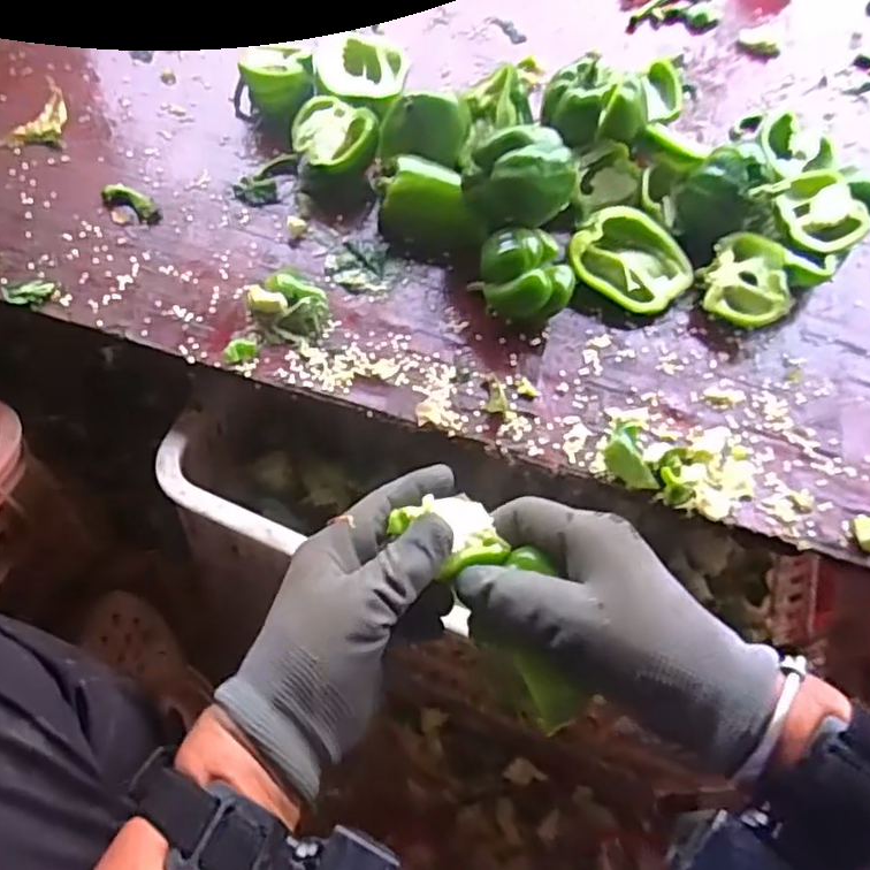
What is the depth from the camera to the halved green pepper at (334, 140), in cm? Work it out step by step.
Edges: (290, 134), (378, 134)
Real size parallel to the image plane: about 7.0 cm
Apparent size = 378 - 290 = 88 px
Focal length: about 720 px
Distance = focal length * real size / apparent size = 720 * 7.0 / 88 = 57.3 cm
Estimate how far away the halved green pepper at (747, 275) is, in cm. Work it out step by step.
Edges: (747, 232), (747, 329)
Real size parallel to the image plane: about 7.3 cm
Apparent size = 329 - 232 = 97 px
Distance = focal length * real size / apparent size = 720 * 7.3 / 97 = 54.2 cm
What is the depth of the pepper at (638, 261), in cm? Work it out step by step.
Edges: (591, 215), (677, 298)
Real size parallel to the image plane: about 9.1 cm
Apparent size = sqrt((677 - 591)^2 + (298 - 215)^2) = 120 px
Distance = focal length * real size / apparent size = 720 * 9.1 / 120 = 54.6 cm
